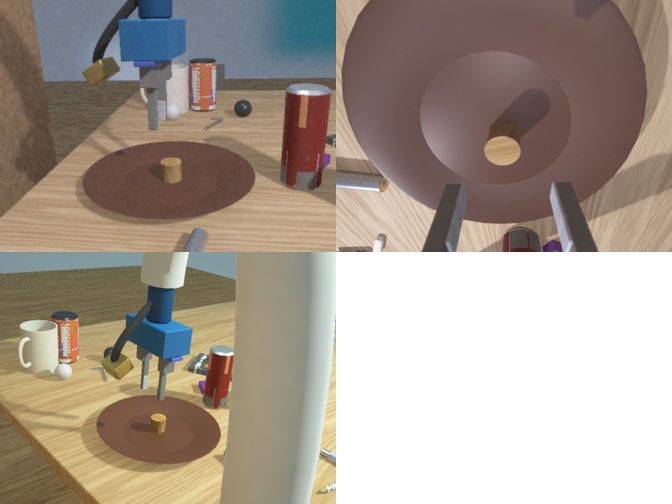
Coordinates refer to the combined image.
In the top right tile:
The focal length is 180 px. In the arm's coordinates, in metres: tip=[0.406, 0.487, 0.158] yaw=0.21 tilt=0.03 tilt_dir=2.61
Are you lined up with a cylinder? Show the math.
Cylinder: at (502, 143)
Spot straight below the gripper: (509, 117)
Gap right in the image ≈ -0.005 m
Gap up in the image ≈ -0.009 m
Image right, in the arm's axes = (cos(yaw), sin(yaw)) = (cos(0.21), sin(0.21)) = (0.978, 0.208)
Image up, in the arm's axes = (-sin(yaw), cos(yaw)) = (-0.208, 0.978)
Move = gap right * image right + gap up * image up = -0.005 * (0.978, 0.208) + (-0.009) * (-0.208, 0.978) = (-0.003, -0.010) m
New position = tip + move = (0.406, 0.487) + (-0.003, -0.010) = (0.403, 0.477) m
Length of the move = sqrt((-0.003)^2 + (-0.010)^2) = 0.010 m
Lined up (within 0.02 m)? 0.010 < 0.02, so yes
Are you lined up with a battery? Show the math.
Battery: at (350, 180)
Spot straight below the gripper: (509, 117)
Gap right in the image ≈ -0.163 m
Gap up in the image ≈ -0.065 m
Image right, in the arm's axes = (cos(yaw), sin(yaw)) = (cos(0.21), sin(0.21)) = (0.978, 0.208)
Image up, in the arm's axes = (-sin(yaw), cos(yaw)) = (-0.208, 0.978)
Move = gap right * image right + gap up * image up = -0.163 * (0.978, 0.208) + (-0.065) * (-0.208, 0.978) = (-0.146, -0.097) m
New position = tip + move = (0.406, 0.487) + (-0.146, -0.097) = (0.260, 0.390) m
Length of the move = sqrt((-0.146)^2 + (-0.097)^2) = 0.175 m
Lined up (within 0.02 m)? 0.175 >= 0.02, so no
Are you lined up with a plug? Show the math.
Plug: at (378, 245)
Spot straight below the gripper: (509, 117)
Gap right in the image ≈ -0.194 m
Gap up in the image ≈ -0.206 m
Image right, in the arm's axes = (cos(yaw), sin(yaw)) = (cos(0.21), sin(0.21)) = (0.978, 0.208)
Image up, in the arm's axes = (-sin(yaw), cos(yaw)) = (-0.208, 0.978)
Move = gap right * image right + gap up * image up = -0.194 * (0.978, 0.208) + (-0.206) * (-0.208, 0.978) = (-0.147, -0.242) m
New position = tip + move = (0.406, 0.487) + (-0.147, -0.242) = (0.259, 0.245) m
Length of the move = sqrt((-0.147)^2 + (-0.242)^2) = 0.283 m
Lined up (within 0.02 m)? 0.283 >= 0.02, so no
